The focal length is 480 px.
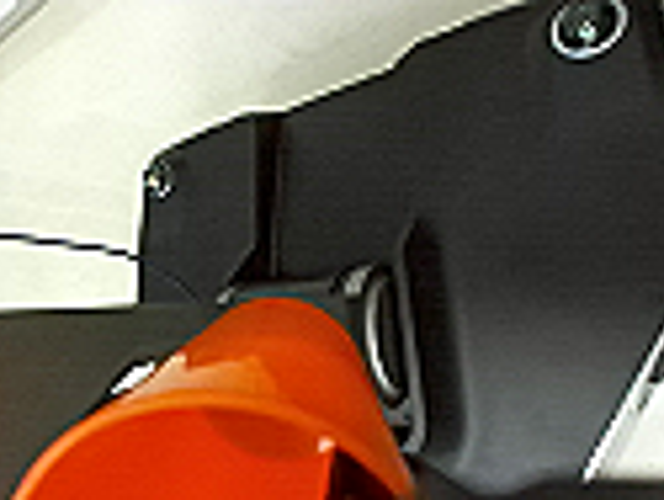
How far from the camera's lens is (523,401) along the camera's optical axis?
0.396 metres

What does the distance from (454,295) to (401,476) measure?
1.162ft

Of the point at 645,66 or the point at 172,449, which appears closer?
the point at 172,449

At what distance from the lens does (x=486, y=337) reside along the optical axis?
0.415m

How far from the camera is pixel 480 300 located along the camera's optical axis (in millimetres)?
422

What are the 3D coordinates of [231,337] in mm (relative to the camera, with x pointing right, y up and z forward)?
(-31, -27, 147)

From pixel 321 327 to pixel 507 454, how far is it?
30.1 centimetres

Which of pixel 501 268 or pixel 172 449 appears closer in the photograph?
pixel 172 449

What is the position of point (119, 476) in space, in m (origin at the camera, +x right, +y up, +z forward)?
(-0.054, -0.058, 0.120)

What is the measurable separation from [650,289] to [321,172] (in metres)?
0.362

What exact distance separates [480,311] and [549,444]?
113 millimetres

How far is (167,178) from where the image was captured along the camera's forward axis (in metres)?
0.677

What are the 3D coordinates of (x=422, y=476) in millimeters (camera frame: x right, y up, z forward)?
(17, -43, 93)

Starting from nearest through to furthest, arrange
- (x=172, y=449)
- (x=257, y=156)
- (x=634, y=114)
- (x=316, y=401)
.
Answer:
(x=316, y=401) → (x=172, y=449) → (x=634, y=114) → (x=257, y=156)

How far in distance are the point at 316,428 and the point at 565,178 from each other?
1.282ft

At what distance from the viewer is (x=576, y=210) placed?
1.337 ft

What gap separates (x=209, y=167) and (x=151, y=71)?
59.3 cm

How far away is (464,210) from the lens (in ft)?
1.456

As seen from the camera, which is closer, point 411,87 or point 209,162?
point 411,87

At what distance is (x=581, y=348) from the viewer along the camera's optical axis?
0.386 m

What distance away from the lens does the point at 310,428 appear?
0.093 meters

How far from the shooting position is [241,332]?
6.08 inches

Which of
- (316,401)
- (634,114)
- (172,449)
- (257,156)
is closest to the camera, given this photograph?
(316,401)
